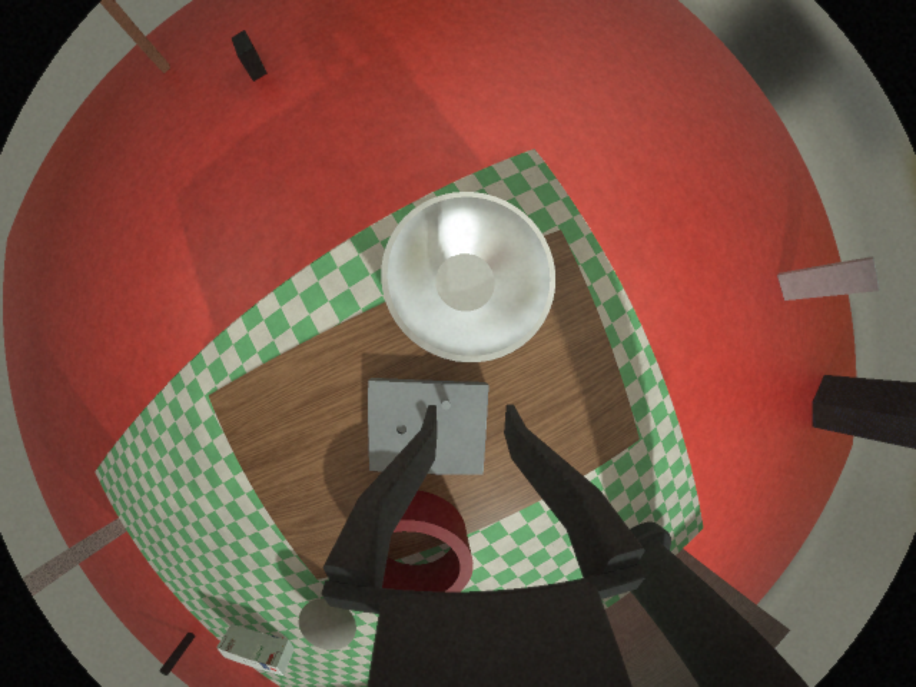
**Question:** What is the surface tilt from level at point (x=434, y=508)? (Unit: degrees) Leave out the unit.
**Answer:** 90

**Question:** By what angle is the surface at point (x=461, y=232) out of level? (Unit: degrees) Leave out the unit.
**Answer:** 41

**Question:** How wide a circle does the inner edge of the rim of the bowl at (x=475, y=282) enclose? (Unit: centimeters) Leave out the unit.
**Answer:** 11.1

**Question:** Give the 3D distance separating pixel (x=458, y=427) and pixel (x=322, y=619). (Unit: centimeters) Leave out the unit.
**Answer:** 23.7

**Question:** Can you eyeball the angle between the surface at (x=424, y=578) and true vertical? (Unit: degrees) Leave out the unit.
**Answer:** 0

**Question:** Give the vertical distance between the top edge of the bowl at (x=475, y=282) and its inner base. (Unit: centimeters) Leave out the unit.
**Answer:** 3.5

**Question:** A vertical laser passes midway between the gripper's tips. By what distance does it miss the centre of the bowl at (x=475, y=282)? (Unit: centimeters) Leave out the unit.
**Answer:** 9.0

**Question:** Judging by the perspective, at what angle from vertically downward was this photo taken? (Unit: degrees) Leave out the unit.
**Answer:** 5

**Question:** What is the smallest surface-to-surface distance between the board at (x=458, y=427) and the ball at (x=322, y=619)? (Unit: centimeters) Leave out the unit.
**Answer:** 16.8

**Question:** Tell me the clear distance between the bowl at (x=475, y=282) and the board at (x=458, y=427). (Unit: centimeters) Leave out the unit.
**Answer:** 2.6

